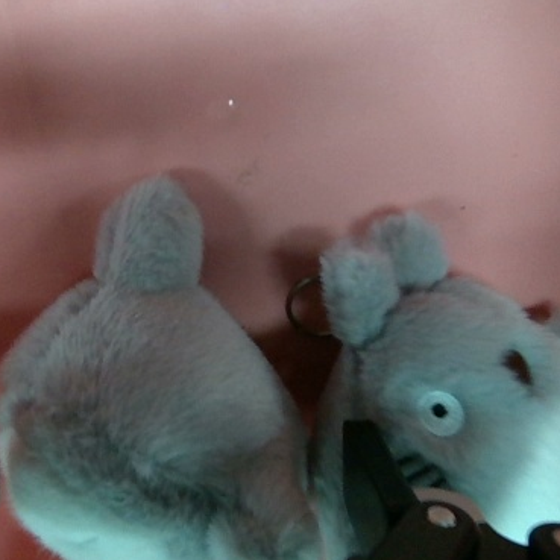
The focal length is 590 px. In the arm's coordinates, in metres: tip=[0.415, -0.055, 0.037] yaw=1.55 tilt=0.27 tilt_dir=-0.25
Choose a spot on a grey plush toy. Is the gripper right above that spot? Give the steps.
Grey plush toy: pixel (154, 416)
Where the gripper would land: (169, 433)
Offset right in the picture ≈ 0.000 m
Offset up in the picture ≈ 0.024 m
Picture right, in the arm's axes = (cos(yaw), sin(yaw)) = (cos(1.55), sin(1.55)) = (0.021, 1.000)
Picture up, in the arm's axes = (-sin(yaw), cos(yaw)) = (-1.000, 0.021)
Move = offset right × picture right + offset up × picture up = 0.000 × (0.021, 1.000) + 0.024 × (-1.000, 0.021) = (-0.024, 0.001) m
Target = tip + move = (0.415, -0.055) + (-0.024, 0.001) = (0.391, -0.054) m
Distance to move = √((-0.024)² + 0.001²) = 0.024 m
Lined up (within 0.02 m)? 0.024 ≥ 0.02, so no
